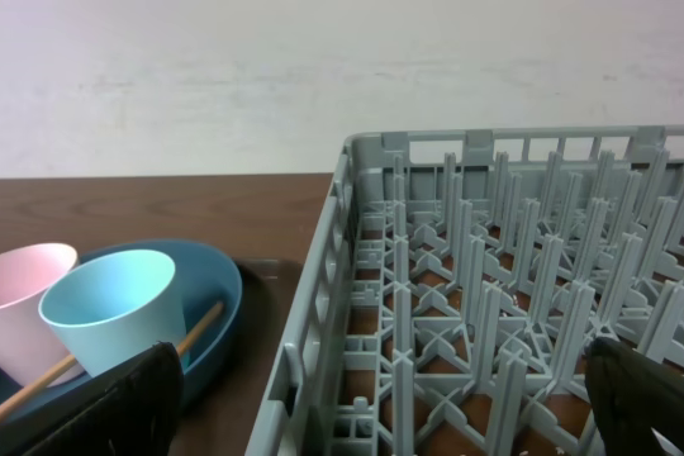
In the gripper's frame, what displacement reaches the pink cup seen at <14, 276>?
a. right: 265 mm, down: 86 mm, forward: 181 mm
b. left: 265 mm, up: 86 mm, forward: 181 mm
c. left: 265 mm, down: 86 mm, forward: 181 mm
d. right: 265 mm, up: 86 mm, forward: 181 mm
c

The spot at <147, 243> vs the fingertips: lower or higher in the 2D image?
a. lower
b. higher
b

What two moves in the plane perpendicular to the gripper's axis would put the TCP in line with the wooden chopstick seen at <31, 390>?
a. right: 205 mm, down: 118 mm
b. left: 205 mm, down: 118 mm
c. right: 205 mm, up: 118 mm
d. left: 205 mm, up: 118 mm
b

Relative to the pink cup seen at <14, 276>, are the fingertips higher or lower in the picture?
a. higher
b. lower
b

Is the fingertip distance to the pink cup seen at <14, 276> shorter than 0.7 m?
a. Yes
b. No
a

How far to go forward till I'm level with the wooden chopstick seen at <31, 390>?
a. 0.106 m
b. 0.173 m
a

